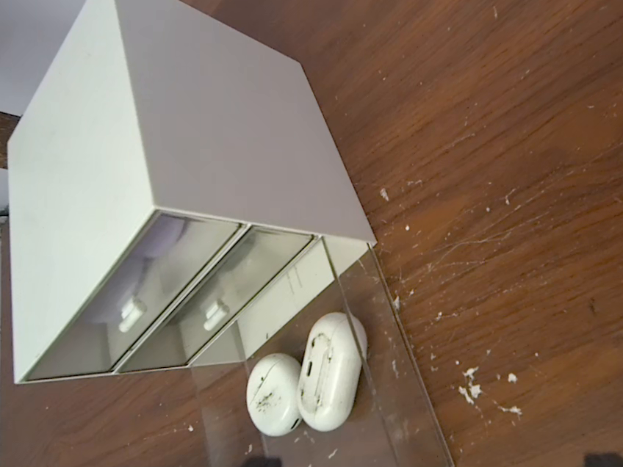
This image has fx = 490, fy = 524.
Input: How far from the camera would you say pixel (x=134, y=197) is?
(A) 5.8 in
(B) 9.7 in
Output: (B) 9.7 in
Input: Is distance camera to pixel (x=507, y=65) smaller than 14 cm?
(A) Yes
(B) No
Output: (B) No
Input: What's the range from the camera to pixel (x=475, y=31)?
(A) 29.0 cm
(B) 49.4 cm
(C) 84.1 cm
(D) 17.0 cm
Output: (A) 29.0 cm
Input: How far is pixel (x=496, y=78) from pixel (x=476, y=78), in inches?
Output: 0.5 in
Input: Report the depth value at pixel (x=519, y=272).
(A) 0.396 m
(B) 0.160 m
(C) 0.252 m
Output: (C) 0.252 m
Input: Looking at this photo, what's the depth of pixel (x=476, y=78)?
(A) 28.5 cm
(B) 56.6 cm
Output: (A) 28.5 cm
